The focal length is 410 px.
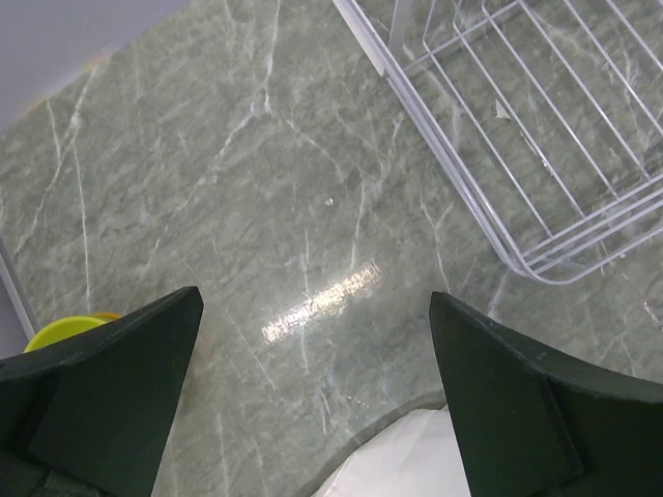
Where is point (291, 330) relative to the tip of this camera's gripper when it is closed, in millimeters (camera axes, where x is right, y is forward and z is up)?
(-30, 228, -56)

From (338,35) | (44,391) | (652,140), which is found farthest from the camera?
(338,35)

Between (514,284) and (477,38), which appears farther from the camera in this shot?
(477,38)

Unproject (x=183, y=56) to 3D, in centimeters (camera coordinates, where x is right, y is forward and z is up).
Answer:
(-15.5, 42.5, 20.6)

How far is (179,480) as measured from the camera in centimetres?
38.0

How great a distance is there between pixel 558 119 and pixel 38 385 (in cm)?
41.1

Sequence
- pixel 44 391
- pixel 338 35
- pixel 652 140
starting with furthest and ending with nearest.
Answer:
pixel 338 35, pixel 652 140, pixel 44 391

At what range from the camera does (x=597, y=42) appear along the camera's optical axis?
1.179 ft

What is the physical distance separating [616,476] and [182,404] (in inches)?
15.54

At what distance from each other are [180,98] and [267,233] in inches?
6.85

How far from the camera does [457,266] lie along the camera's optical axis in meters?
0.36

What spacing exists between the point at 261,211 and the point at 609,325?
32.2cm

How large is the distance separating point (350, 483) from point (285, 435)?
75 millimetres

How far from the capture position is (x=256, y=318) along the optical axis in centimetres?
38.4

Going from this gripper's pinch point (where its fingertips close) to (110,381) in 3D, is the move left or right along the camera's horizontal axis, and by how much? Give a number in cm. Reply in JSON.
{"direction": "left", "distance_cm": 4.4}

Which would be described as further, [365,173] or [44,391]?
[365,173]

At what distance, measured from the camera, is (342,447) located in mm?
360

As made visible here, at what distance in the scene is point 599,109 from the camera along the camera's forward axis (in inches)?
13.74

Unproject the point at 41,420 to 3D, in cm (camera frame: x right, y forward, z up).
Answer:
(-5.0, 7.0, -3.0)

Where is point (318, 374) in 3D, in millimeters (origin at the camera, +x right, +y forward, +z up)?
(-11, 370, -112)

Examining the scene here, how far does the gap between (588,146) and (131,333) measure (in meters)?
0.39

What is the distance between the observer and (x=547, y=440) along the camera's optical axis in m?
0.07

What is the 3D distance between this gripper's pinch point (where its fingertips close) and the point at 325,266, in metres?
0.23

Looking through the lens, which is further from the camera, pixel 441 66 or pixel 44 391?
pixel 441 66

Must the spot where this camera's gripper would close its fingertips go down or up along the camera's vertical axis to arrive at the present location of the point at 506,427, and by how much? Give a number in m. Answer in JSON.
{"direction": "down", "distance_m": 0.019}

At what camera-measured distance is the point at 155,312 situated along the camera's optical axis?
11.5cm

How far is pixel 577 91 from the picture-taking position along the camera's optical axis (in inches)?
14.13
